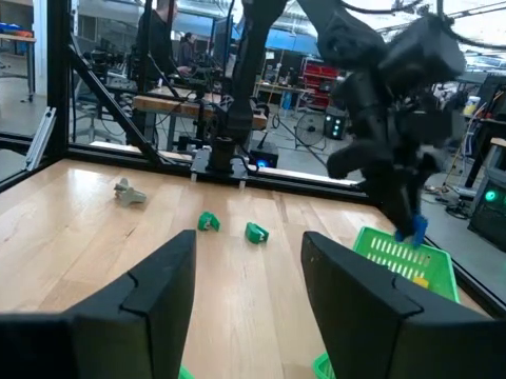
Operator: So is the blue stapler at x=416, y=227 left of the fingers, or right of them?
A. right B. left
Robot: A
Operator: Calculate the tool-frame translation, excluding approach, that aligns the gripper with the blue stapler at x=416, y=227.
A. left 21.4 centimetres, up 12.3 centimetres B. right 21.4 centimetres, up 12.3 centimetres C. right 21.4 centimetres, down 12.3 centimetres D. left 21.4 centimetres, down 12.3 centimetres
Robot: C
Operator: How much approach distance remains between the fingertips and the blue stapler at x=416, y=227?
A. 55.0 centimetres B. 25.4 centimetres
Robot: B
